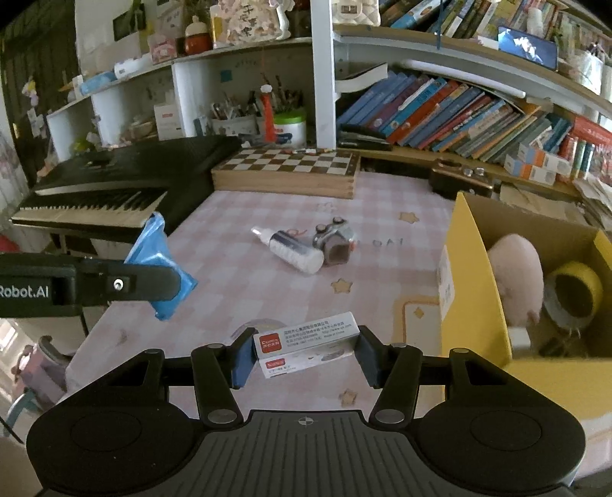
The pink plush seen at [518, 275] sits 239 mm from the camera.
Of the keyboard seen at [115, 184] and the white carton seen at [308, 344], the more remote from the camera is the keyboard.
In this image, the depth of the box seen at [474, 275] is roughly 210 mm.
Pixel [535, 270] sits 234 mm from the camera.
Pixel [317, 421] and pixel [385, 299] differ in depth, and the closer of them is pixel [317, 421].
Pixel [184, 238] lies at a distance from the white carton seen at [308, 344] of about 374 mm.
